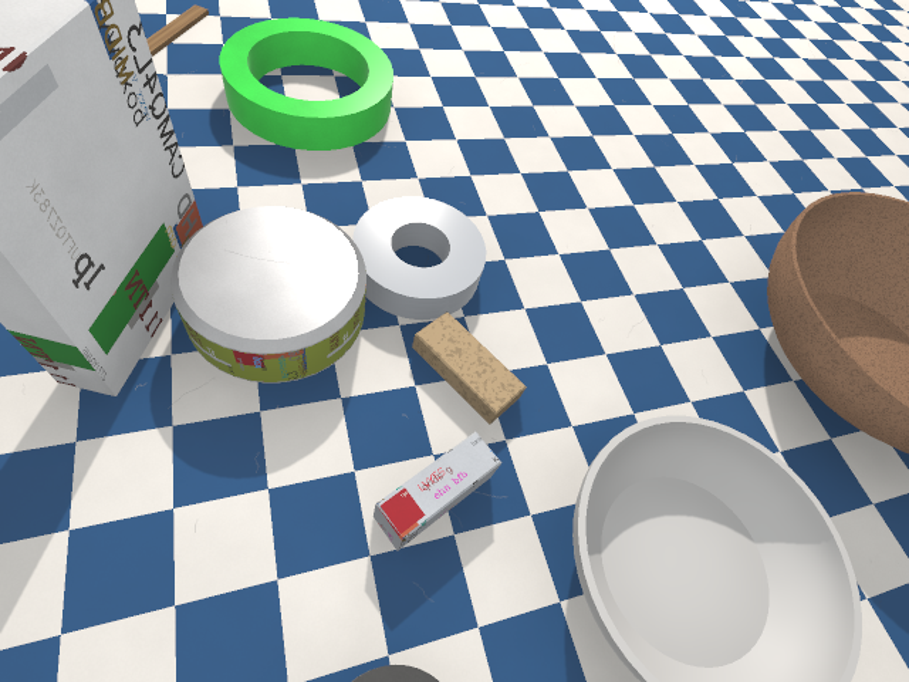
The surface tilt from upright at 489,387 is 90°.
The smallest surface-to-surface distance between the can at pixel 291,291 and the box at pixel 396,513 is 69 millimeters.
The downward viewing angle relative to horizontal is 56°.
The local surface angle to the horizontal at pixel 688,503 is 0°.
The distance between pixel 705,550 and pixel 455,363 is 140 millimeters.
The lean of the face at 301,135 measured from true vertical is 0°.
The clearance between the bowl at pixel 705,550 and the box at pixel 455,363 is 46 millimeters.
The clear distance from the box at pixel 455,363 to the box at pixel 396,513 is 17 millimeters.
